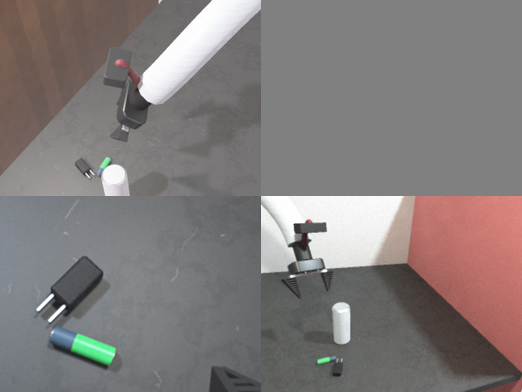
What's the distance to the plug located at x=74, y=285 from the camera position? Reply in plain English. Close to 36.3 cm.
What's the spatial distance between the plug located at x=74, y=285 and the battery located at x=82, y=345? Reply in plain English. Estimated: 4.8 cm.
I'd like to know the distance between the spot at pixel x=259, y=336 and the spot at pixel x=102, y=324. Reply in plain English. About 13.0 cm apart.
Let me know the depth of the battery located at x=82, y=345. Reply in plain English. Roughly 35.2 cm.
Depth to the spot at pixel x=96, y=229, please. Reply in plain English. 39.7 cm from the camera.
